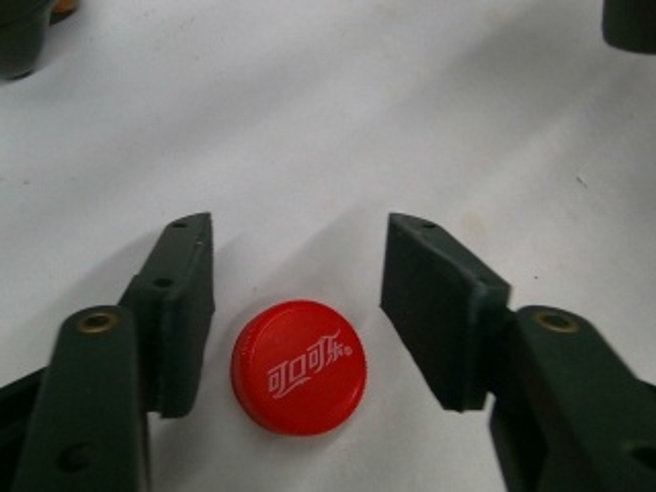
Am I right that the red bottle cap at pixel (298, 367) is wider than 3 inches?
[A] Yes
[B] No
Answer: B
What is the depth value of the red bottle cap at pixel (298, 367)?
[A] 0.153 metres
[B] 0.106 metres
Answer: B
